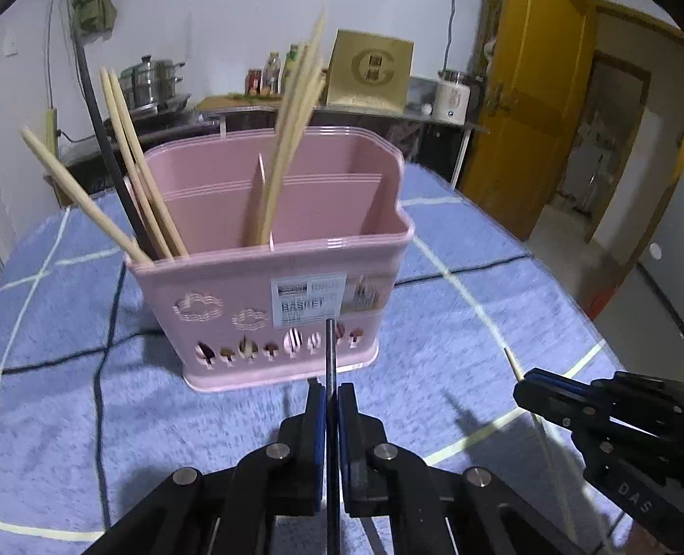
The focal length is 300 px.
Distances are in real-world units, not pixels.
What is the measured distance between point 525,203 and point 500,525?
2029 millimetres

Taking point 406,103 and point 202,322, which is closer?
point 202,322

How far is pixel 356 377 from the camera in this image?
20.2cm

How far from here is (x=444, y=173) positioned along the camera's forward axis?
4.586ft

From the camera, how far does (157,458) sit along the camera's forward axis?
5.35 inches

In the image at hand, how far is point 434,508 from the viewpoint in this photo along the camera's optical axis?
0.165 ft

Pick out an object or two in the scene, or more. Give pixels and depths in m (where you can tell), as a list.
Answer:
- yellow door (532, 95): 1.105 m
- pink utensil basket (287, 285): 0.145 m
- black chopstick (330, 358)

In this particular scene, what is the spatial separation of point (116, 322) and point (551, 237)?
9.040 ft

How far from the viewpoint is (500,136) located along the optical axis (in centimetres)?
124.0

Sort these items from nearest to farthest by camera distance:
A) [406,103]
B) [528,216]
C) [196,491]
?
[196,491]
[406,103]
[528,216]

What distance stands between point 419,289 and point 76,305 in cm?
34.9

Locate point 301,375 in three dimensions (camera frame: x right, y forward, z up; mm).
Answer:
(-27, 197, -67)

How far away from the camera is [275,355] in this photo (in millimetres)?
182

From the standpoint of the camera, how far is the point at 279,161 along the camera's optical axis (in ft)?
0.427

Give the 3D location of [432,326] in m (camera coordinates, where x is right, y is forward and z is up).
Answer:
(0.078, 0.246, -0.040)

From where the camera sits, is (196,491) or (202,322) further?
(202,322)

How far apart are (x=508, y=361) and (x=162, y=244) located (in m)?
0.274

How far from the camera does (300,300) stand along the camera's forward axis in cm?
15.5
